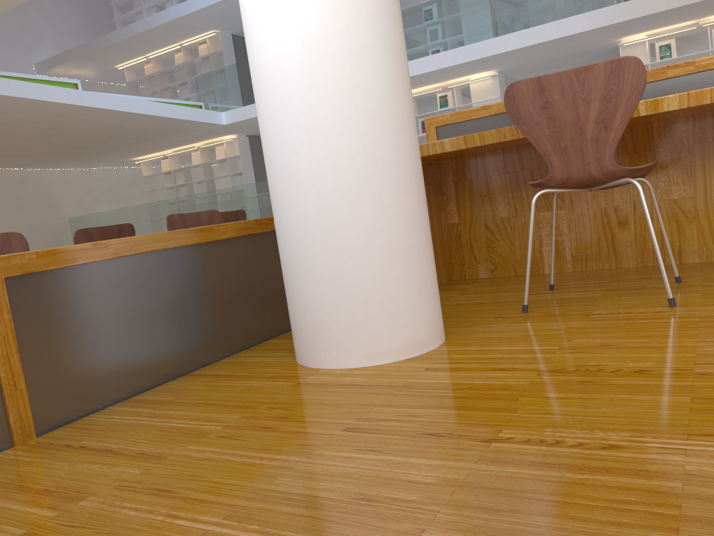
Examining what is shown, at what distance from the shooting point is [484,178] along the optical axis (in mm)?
2722

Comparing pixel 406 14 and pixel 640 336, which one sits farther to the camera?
pixel 406 14

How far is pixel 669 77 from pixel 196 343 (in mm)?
1977

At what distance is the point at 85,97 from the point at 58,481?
8745mm

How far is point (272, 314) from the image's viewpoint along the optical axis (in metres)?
2.13

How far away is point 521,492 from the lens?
81cm

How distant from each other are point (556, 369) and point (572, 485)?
1.72ft

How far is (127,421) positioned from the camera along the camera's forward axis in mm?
1391

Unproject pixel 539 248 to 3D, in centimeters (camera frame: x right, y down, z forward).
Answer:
(78, -9, 265)

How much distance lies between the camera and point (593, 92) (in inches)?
67.8

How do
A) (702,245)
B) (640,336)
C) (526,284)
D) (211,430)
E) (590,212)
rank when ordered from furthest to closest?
(590,212), (702,245), (526,284), (640,336), (211,430)

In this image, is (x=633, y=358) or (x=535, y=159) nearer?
(x=633, y=358)

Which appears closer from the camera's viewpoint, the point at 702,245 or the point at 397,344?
the point at 397,344

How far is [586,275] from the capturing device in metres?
2.45

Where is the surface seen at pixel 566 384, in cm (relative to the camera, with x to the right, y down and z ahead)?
(41, 23, 121)

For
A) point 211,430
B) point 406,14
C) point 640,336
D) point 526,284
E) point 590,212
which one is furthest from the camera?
point 406,14

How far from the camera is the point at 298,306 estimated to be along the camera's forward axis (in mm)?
1631

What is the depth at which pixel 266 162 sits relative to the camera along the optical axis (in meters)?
1.66

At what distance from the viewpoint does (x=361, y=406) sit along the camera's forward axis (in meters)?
1.26

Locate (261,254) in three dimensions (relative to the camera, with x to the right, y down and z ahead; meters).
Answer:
(-0.33, -0.05, 2.11)

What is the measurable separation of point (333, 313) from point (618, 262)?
1467 millimetres

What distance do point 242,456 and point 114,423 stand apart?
46 cm

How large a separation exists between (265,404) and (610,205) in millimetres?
1742
